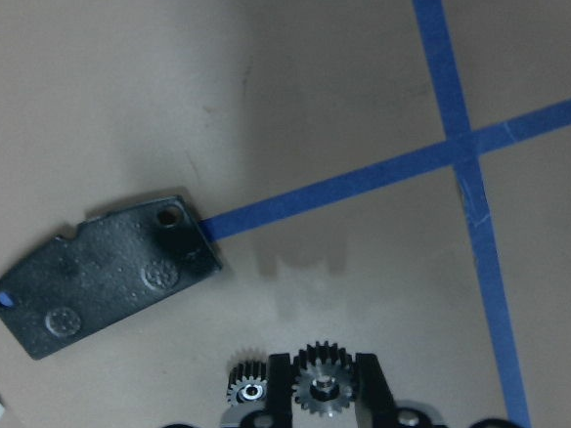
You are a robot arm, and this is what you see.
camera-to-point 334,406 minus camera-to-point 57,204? About -1.0 inches
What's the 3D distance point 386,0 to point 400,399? About 6.7 inches
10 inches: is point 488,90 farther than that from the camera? Nope
